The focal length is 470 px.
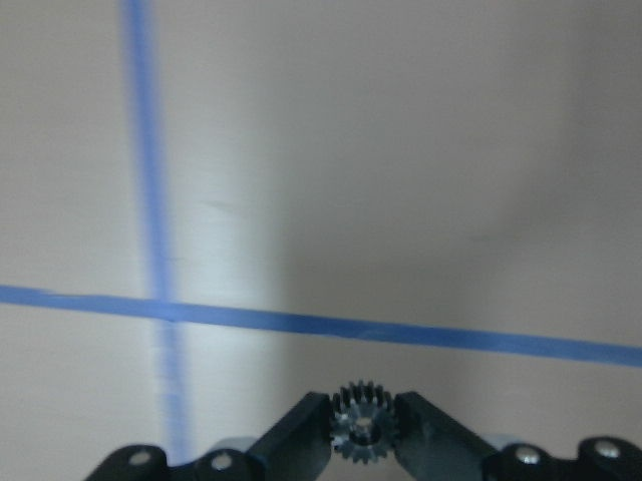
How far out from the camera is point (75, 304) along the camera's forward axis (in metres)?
0.23

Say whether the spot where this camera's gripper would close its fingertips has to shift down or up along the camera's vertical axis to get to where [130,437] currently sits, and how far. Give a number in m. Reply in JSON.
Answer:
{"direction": "down", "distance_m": 0.046}

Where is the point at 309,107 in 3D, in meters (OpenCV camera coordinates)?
(-0.006, -0.058, 0.200)

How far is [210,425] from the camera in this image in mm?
239

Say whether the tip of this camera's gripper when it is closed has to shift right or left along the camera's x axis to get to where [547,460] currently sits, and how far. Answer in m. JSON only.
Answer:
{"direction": "right", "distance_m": 0.035}

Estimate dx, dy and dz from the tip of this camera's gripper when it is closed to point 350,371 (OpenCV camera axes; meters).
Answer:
(0.001, 0.005, 0.064)

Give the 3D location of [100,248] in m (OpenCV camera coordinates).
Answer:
(-0.108, 0.003, 0.224)

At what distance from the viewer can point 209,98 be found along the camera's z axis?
0.670 ft

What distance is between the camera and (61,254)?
0.23m

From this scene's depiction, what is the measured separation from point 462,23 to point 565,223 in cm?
9.4

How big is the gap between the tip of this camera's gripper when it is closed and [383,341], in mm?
62

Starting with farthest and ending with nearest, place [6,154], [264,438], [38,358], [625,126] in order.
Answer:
[38,358] > [6,154] > [625,126] > [264,438]

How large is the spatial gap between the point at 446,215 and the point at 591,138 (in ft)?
0.21

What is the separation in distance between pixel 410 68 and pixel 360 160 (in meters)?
0.04

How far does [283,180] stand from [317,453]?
0.12 m

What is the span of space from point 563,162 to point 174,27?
0.572 feet

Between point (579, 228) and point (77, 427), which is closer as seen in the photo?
point (579, 228)

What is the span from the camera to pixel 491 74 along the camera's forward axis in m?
0.19

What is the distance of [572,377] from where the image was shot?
212 millimetres

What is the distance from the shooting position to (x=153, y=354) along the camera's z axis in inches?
9.19

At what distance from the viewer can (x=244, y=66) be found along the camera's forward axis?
0.20m

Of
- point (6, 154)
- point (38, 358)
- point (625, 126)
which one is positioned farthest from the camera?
point (38, 358)

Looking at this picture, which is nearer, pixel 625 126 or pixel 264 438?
pixel 264 438

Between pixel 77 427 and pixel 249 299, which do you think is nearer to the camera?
pixel 249 299

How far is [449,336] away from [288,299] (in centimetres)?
7.7

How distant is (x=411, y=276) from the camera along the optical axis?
0.692ft

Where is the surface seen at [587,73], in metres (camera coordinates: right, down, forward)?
(0.106, -0.068, 0.186)
